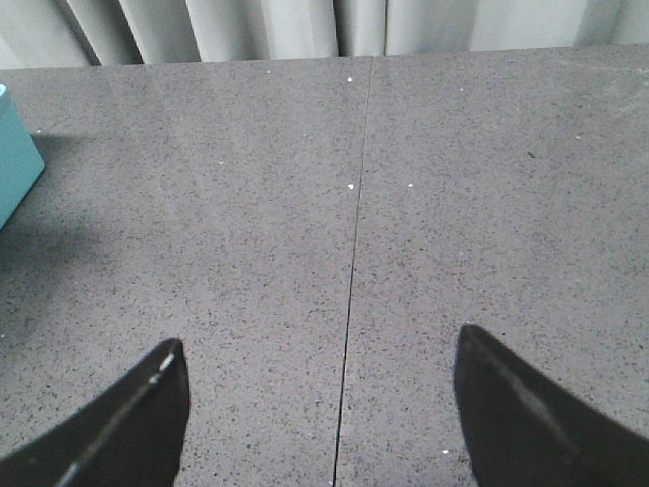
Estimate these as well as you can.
- How far is pixel 236,76 located from pixel 65,55? (in millimeters)
= 251
- What's the depth of pixel 202,368 in this frame? (in millimeters)
= 415
- checking depth order, pixel 252,405 or pixel 267,49 nearer the camera?
= pixel 252,405
- Which of pixel 59,131 or pixel 207,415 is the shorter distance from the camera?
= pixel 207,415
- Need depth of pixel 65,55 from the camera. (in millimeters)
= 712
